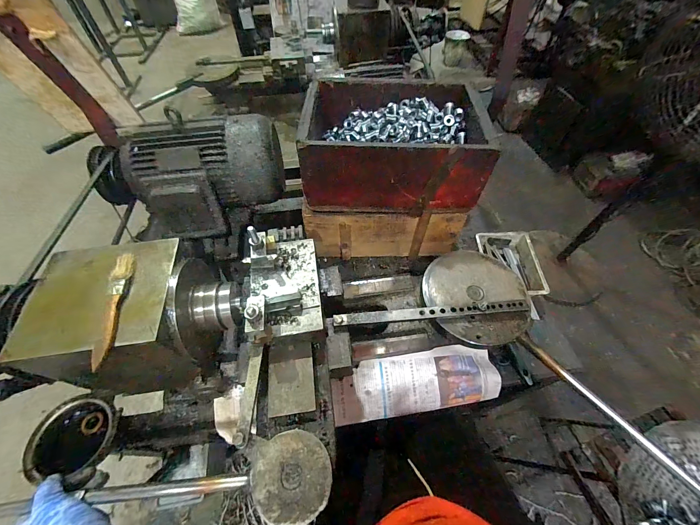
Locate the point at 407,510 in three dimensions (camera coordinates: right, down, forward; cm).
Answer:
(9.0, 38.1, 45.7)

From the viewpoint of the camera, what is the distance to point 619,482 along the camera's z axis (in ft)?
1.783

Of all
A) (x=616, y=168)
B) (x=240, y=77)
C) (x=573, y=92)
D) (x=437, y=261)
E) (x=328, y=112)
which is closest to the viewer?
(x=437, y=261)

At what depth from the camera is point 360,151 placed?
0.510 meters

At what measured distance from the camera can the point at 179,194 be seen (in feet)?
1.791

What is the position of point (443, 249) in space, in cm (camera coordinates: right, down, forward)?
(23.5, -3.2, 74.1)

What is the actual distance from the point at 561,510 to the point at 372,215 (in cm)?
123.1

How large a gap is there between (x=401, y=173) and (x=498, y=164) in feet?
7.579

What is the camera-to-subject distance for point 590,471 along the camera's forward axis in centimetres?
56.7

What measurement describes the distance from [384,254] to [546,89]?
7.618ft

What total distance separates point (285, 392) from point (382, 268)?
1.293 feet

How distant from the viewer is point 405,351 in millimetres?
518

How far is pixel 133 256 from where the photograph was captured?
404mm

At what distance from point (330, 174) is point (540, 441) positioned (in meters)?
1.251

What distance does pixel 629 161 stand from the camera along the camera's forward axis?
158.3cm

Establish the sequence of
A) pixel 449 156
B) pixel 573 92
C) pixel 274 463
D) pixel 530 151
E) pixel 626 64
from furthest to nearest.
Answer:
pixel 530 151
pixel 573 92
pixel 626 64
pixel 449 156
pixel 274 463

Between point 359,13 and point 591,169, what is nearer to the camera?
point 359,13

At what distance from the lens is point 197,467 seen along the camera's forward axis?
567mm

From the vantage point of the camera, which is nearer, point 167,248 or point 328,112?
point 167,248

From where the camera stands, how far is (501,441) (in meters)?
1.149

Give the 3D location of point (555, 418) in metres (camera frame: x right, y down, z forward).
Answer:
(0.742, 0.565, 1.072)

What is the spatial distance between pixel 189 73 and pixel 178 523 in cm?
158.1
